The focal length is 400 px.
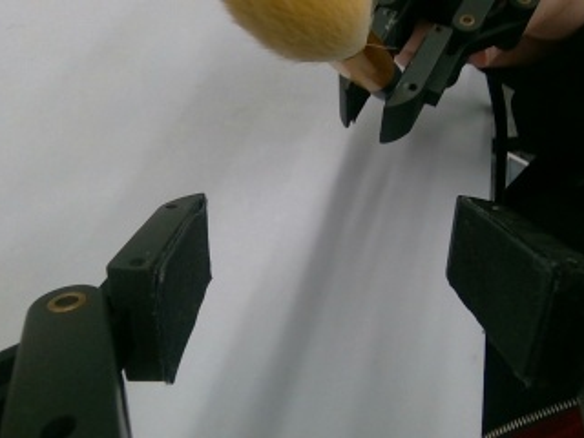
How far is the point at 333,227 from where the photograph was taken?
0.836ft

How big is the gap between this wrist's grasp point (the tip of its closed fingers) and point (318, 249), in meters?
0.134

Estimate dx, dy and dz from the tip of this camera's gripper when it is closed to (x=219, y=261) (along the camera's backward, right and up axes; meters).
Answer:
(-0.109, -0.050, -0.022)

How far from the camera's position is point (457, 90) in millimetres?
364

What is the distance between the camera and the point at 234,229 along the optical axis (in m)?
0.233

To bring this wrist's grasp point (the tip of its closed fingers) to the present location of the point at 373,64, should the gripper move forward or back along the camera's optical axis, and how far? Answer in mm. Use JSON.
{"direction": "forward", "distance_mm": 32}

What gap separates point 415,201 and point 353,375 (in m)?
0.133

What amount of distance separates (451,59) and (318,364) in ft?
0.519

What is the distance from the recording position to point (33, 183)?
210mm

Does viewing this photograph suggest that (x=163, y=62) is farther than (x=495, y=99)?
No

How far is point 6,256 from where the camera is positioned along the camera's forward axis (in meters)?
0.189

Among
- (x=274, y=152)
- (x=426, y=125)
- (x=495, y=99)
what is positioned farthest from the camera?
(x=495, y=99)

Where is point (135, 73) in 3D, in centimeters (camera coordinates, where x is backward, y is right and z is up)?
(-26.5, -10.5, 9.7)

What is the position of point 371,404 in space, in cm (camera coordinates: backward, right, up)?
(-21.0, 4.2, -9.9)

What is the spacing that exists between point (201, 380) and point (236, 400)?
19mm

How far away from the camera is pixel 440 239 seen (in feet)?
0.909

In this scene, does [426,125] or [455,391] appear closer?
[455,391]

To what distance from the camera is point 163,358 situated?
0.075 metres

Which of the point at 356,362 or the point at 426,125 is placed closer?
the point at 356,362

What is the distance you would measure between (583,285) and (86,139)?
0.797 ft

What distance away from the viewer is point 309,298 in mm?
227

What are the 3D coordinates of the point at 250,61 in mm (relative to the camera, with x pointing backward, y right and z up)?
(-303, -32, 121)

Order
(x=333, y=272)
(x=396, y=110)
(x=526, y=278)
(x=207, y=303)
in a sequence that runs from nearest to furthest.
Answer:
(x=526, y=278) < (x=396, y=110) < (x=207, y=303) < (x=333, y=272)

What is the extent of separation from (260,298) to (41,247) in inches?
4.48

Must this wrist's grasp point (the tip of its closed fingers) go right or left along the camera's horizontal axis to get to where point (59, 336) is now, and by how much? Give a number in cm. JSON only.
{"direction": "left", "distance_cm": 4.6}

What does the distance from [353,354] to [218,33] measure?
253 millimetres

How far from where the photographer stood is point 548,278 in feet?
0.230
